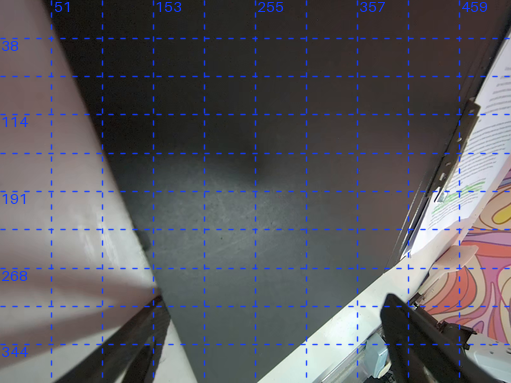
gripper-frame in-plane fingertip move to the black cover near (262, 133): left 3 mm and up 68 mm
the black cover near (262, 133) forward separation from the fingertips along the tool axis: 21 mm
